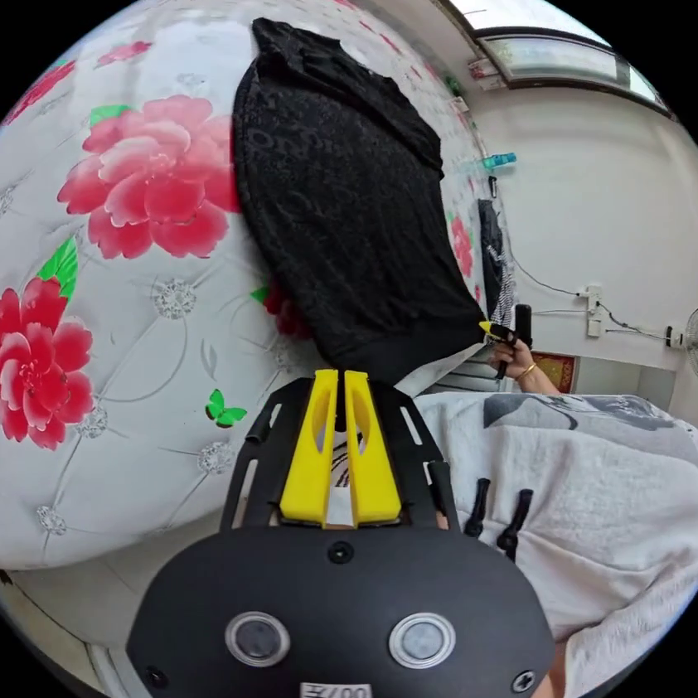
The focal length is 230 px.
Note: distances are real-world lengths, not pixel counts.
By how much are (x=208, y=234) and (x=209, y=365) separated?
0.112m

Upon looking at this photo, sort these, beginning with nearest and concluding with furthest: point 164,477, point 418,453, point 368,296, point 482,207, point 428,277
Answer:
point 418,453, point 164,477, point 368,296, point 428,277, point 482,207

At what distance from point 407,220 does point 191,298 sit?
37.0 cm

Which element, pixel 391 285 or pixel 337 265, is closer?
pixel 337 265

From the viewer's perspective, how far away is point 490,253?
797 mm

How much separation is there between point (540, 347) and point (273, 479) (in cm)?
170.8

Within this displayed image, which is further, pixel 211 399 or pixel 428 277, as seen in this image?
pixel 428 277

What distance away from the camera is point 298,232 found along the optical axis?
0.224 metres

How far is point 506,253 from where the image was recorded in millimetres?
1174

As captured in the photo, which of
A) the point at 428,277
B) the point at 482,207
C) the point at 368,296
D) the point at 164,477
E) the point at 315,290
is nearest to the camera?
the point at 164,477

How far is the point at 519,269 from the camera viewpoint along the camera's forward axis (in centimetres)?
121.8

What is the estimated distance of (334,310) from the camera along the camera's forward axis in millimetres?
263

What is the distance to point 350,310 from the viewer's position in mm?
278

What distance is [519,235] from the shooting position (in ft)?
3.821

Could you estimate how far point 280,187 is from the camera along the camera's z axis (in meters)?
0.204

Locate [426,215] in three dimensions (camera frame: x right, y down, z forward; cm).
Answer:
(16.2, -28.4, 43.4)

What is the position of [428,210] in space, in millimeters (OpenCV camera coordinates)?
(169, -300, 441)

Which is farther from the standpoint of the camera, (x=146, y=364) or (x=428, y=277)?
(x=428, y=277)

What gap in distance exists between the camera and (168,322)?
0.149 metres

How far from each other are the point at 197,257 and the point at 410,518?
217 mm

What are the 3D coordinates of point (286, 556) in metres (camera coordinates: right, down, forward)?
(-0.015, 0.048, 0.039)

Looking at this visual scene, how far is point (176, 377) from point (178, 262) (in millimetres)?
92
